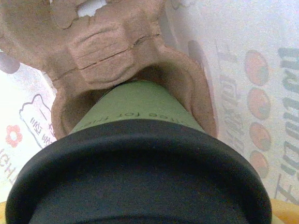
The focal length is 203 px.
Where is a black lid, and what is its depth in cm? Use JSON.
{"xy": [138, 181], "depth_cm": 5.0}
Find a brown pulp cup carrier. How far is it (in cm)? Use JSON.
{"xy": [108, 46], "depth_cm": 12.3}
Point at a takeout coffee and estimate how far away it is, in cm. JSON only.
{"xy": [138, 111], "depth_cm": 7.2}
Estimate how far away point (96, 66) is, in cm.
12.8
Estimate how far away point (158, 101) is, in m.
0.088
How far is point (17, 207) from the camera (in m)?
0.062
